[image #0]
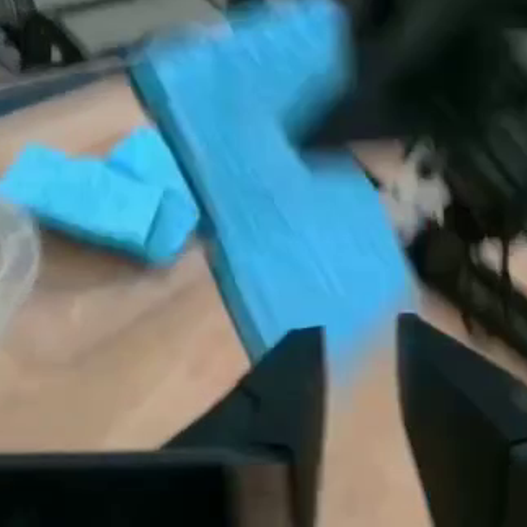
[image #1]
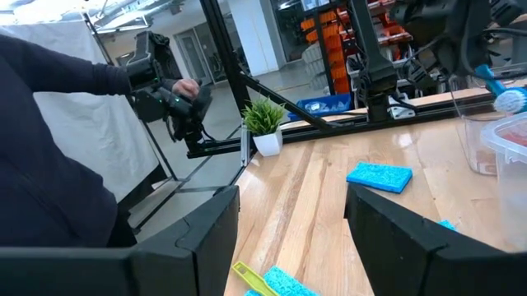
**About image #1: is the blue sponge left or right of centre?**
right

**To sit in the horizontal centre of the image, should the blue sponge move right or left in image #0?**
right

